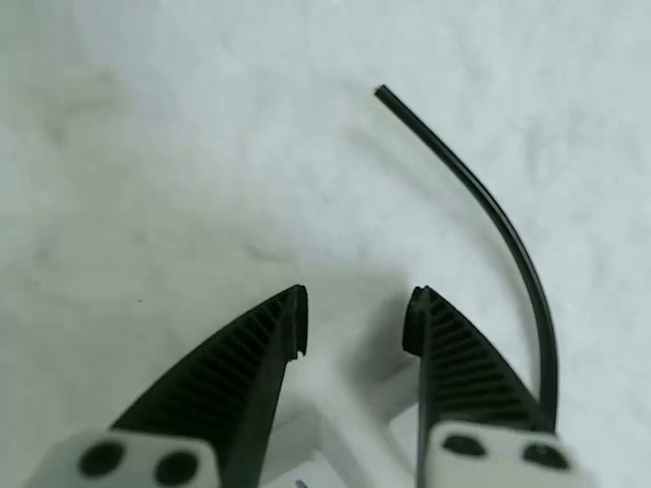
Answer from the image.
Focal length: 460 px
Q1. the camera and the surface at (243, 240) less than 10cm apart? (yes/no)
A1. No.

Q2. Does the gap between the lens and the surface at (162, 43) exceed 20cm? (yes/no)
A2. No.

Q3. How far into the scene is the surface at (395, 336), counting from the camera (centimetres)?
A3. 13.7

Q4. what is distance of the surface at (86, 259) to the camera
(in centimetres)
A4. 13.8

